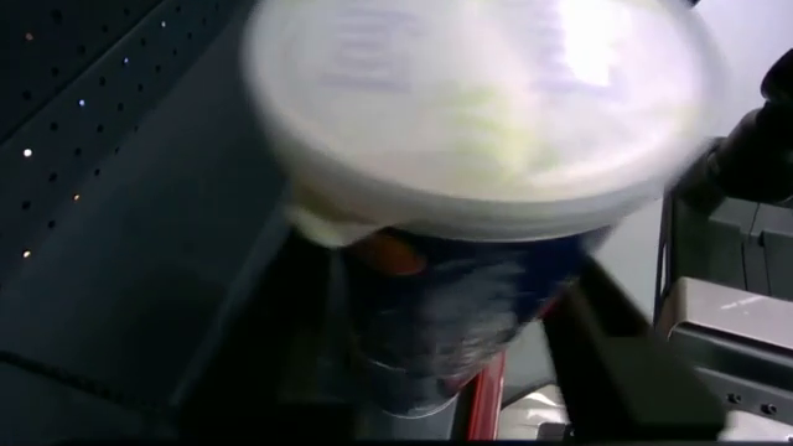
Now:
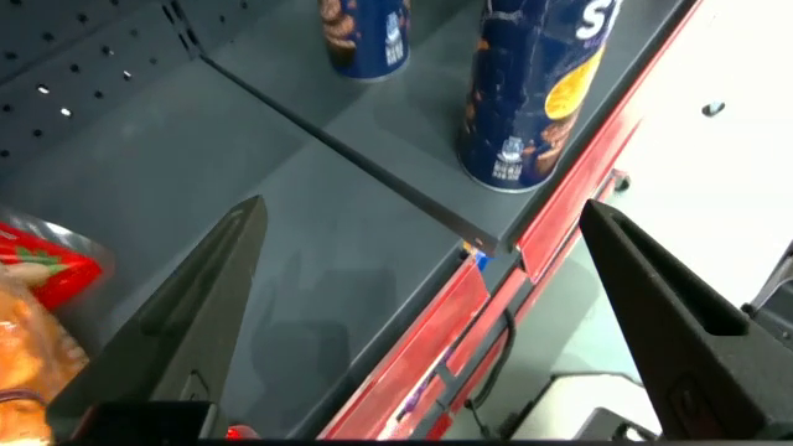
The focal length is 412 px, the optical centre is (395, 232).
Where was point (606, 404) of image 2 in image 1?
[546, 418]
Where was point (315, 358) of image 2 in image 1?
out of view
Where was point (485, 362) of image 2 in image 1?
hidden
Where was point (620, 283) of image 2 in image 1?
on the gripper
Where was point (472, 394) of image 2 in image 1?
out of view
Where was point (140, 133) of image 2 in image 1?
out of view
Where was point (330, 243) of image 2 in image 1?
out of view
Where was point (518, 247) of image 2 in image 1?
out of view
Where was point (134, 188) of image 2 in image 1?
out of view
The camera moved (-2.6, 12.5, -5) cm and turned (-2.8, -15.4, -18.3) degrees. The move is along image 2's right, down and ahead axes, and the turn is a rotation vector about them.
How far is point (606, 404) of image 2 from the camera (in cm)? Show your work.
Same point in image 1: (546, 418)
Lens distortion: small
Without the rotation = (546, 418) rotated by (2.8, 15.4, 18.3) degrees = (606, 476)
Shift in y = 476 - 404 = 72 px
Pixels from centre = 476 - 232 = 244 px
Depth = (focal length × move down - pixels from centre × move ahead) / shift = (412 × 12.5 - 244 × (-5)) / 72 = (5150 - (-1220)) / 72 = 6370 / 72 = 88.5 cm
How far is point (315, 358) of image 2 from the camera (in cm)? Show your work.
Same point in image 1: out of view, so can't triangulate
Estimated depth ≈ 21.4 cm
